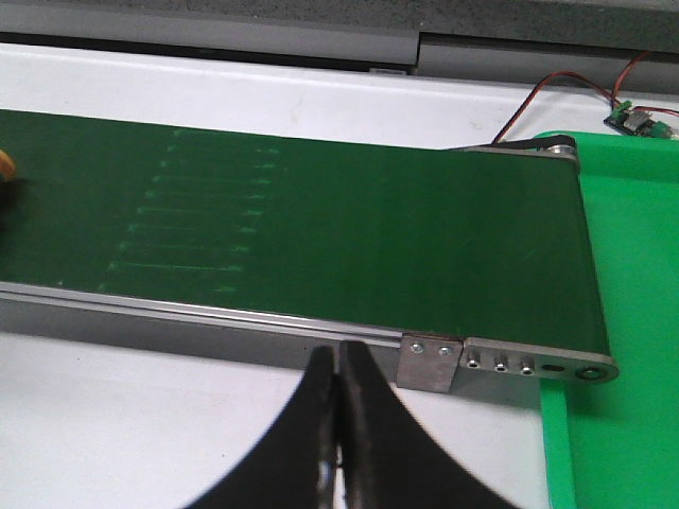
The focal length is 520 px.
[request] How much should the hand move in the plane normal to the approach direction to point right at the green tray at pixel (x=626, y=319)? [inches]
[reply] right by 7.6 in and down by 4.1 in
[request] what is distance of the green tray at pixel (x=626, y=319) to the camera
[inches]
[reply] approx. 14.2 in
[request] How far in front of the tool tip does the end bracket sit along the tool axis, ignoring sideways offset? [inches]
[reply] approx. 6.3 in
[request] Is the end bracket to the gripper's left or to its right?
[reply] right
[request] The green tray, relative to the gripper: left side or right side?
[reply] right
